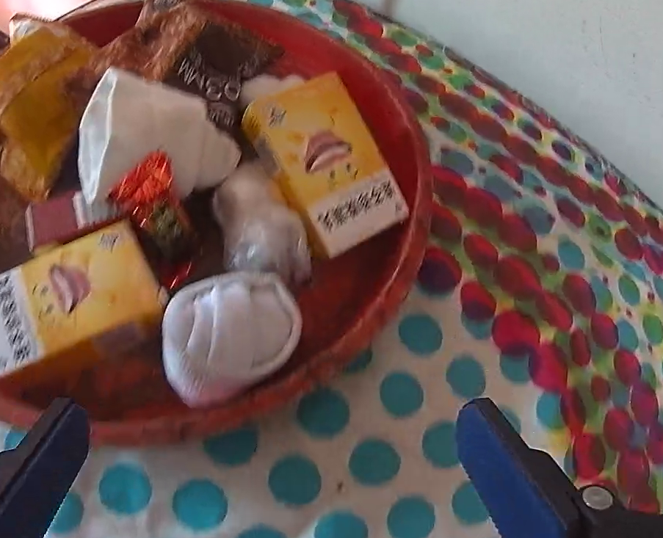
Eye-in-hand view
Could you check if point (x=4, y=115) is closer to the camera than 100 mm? No
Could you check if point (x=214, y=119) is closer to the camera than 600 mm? Yes
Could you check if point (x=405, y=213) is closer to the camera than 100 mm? No
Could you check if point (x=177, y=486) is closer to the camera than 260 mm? Yes
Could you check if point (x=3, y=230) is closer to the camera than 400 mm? Yes
